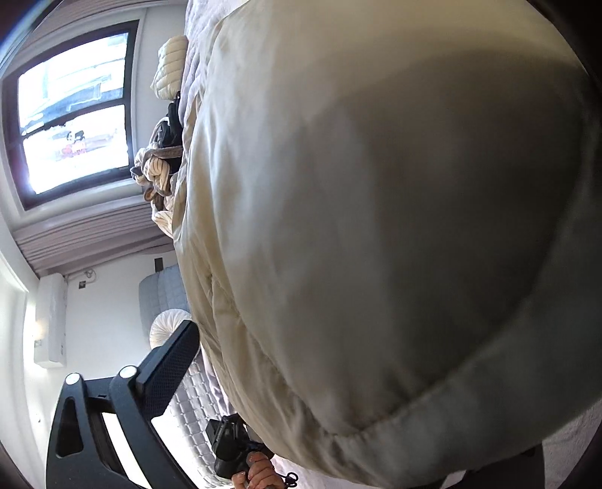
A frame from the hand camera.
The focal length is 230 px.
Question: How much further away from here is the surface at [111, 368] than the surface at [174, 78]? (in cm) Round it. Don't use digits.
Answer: Sixty-seven centimetres.

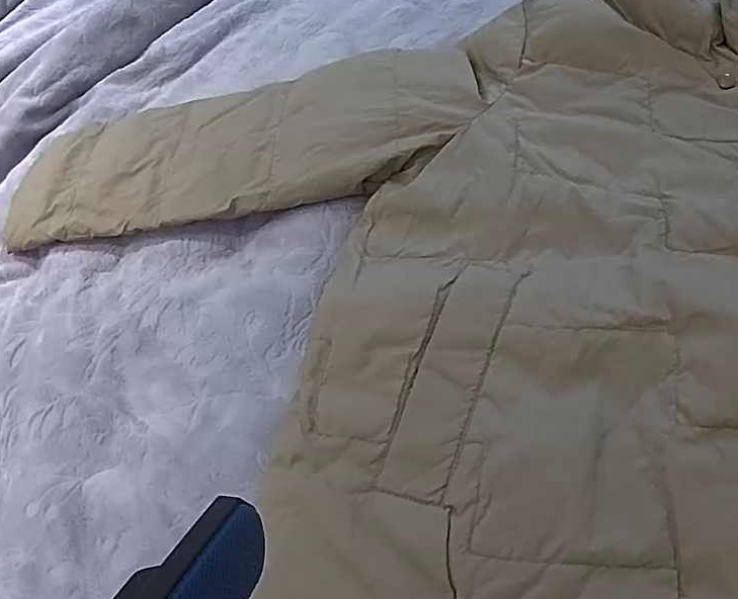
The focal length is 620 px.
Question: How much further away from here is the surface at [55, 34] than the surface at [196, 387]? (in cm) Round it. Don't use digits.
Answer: Twenty-six centimetres.

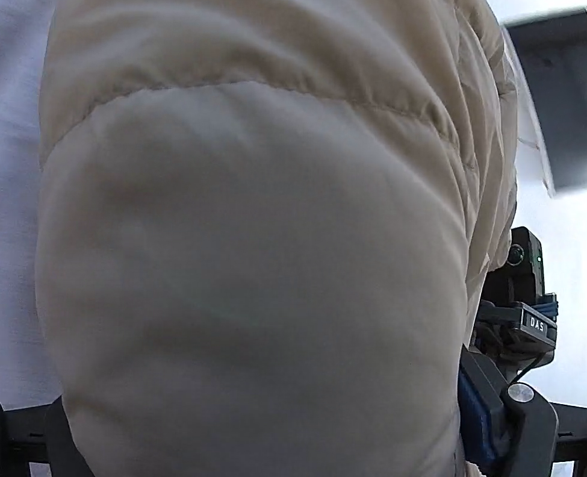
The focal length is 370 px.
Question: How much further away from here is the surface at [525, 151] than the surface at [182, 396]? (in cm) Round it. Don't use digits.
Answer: One hundred twenty-one centimetres.

